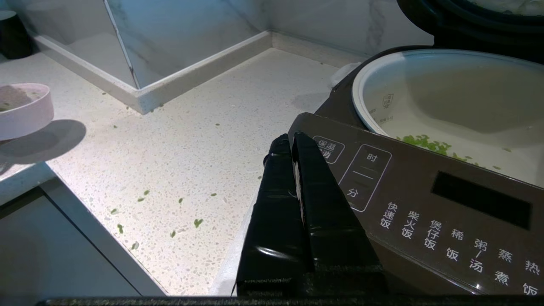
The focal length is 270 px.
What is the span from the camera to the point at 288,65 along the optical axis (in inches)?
27.56

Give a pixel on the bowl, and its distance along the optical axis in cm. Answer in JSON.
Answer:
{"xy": [21, 114], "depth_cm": 40.2}

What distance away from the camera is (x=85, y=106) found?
1.883 ft

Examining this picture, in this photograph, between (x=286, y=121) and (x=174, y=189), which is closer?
(x=174, y=189)

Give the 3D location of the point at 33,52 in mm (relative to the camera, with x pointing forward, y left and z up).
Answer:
(753, 665, 286)

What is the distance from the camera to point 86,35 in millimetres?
540

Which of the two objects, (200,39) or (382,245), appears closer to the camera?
(382,245)

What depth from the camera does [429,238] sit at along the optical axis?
0.439 feet

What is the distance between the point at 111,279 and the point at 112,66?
21.42 inches

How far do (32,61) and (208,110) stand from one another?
1.833ft

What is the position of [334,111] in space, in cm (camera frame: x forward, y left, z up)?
(27.7, -6.0, 4.5)

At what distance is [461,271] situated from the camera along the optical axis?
4.82 inches

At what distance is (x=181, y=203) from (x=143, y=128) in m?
0.209

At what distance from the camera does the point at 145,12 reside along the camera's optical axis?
48.3 cm

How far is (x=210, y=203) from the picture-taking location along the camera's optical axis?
393 millimetres

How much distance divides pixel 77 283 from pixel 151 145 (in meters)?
0.430

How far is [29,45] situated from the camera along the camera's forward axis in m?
0.739

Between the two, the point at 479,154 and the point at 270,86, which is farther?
the point at 270,86
